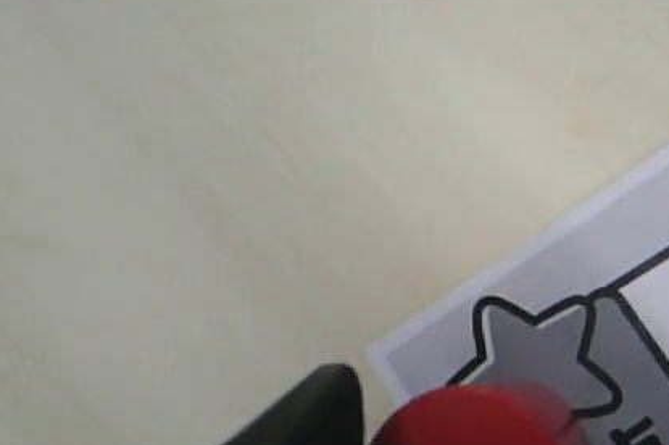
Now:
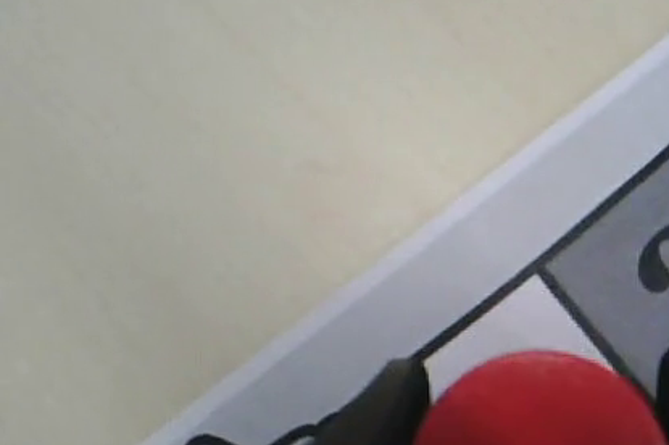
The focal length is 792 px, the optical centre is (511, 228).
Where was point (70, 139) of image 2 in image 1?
[374, 38]
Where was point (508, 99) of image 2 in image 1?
out of view
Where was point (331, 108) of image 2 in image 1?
[603, 22]
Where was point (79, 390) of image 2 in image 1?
[387, 251]
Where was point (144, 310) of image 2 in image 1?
[439, 189]
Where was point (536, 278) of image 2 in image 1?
out of view
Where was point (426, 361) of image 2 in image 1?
out of view
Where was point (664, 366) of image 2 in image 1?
on the gripper
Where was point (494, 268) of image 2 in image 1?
out of view
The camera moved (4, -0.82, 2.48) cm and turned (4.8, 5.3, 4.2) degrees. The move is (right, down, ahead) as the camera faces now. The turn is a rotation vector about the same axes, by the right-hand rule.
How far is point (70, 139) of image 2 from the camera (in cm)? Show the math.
In image 1: (374, 38)
Lens distortion: small
With the camera's turn undone = (374, 38) rotated by (-4.8, -5.3, -4.2) degrees = (289, 117)
Disparity in x = 289 - 70 = 219 px
Pixels from centre = 289 - 511 = -222 px
Depth = (focal length * move right - pixels from centre * move ahead) / disparity = (792 * 4 - (-222) * 2.48) / 219 = (3168 - (-550.56)) / 219 = 3718.56 / 219 = 17.0 cm
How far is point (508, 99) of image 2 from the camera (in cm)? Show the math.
In image 1: out of view, so can't triangulate
Depth by eye ≈ 17.0 cm
